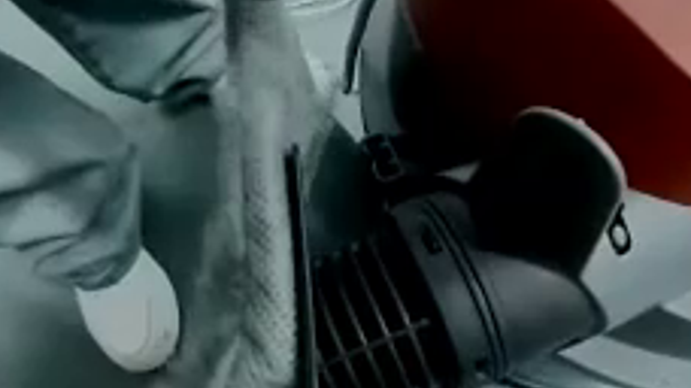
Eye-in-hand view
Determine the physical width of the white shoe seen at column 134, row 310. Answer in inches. Roughly 4.5 inches
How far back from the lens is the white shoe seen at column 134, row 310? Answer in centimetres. Roughly 52.9 centimetres
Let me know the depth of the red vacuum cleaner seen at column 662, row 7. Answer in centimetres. Roughly 8.3 centimetres
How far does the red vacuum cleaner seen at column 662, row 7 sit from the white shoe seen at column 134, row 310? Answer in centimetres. Roughly 56.2 centimetres
